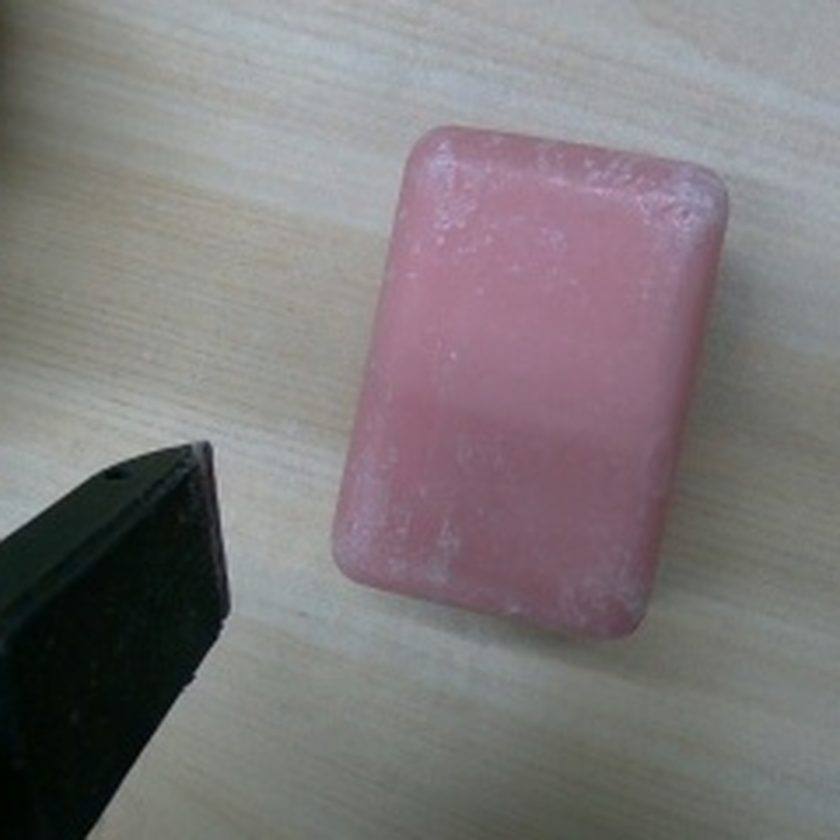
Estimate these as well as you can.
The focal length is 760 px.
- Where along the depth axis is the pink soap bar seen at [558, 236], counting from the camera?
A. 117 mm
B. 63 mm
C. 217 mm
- A
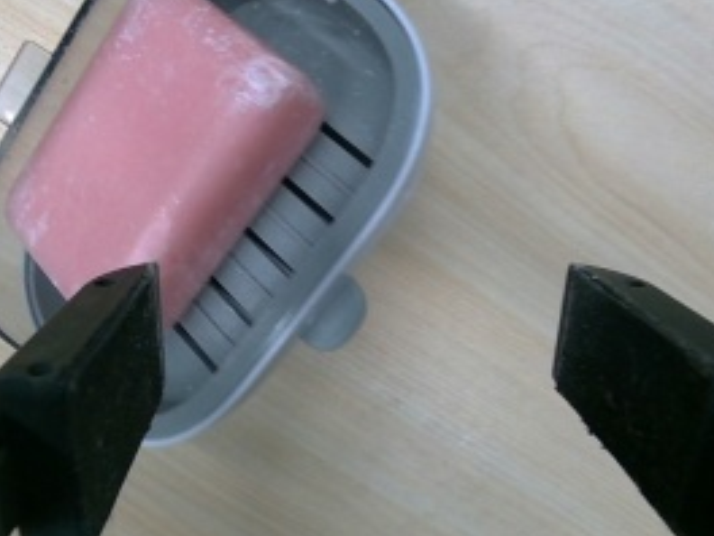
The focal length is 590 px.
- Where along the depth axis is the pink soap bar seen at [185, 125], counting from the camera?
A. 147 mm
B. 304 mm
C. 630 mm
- A
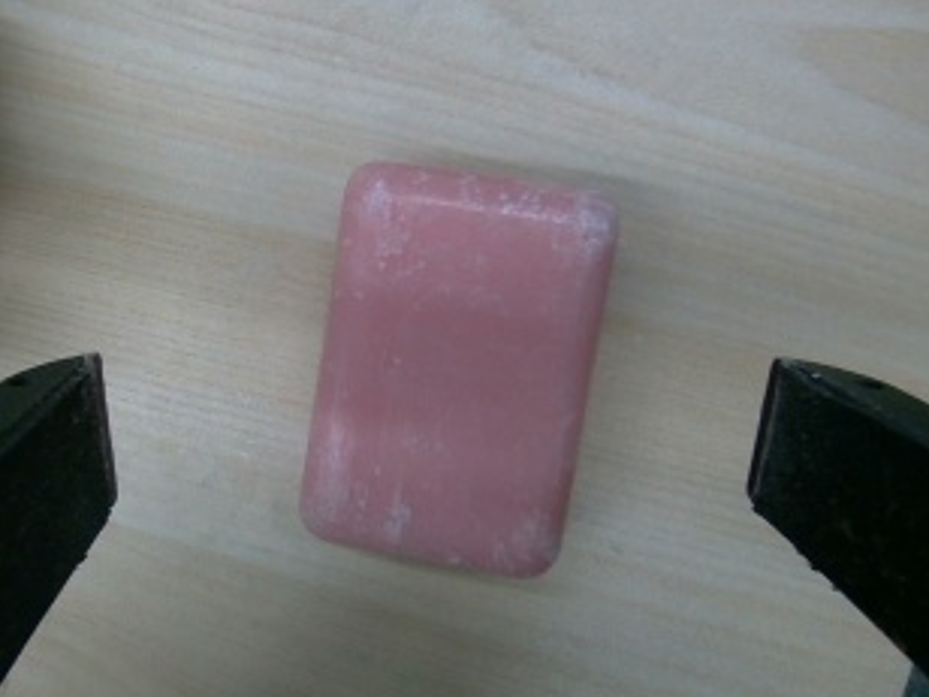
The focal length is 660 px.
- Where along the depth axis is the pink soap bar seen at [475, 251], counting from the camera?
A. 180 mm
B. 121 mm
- B
